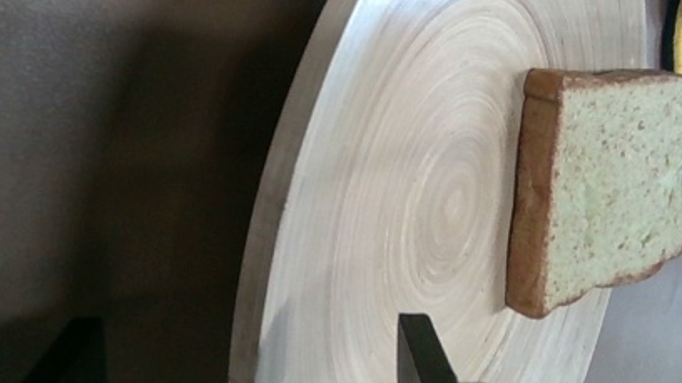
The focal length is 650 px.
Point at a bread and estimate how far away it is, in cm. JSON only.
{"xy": [615, 179], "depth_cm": 31.6}
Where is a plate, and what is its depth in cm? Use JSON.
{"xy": [422, 106], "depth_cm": 23.0}
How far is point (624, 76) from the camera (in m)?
0.32
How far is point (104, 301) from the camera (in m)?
0.16
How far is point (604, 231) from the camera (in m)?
0.32
